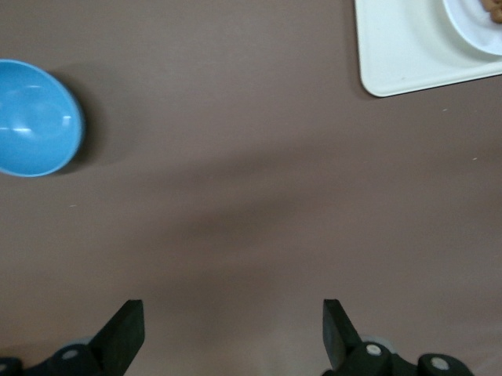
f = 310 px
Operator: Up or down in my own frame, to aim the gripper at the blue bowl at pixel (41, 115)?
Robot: up
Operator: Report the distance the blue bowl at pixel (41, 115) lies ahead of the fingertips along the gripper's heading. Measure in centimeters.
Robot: 24.3 cm
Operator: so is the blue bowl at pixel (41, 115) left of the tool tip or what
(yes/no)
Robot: yes
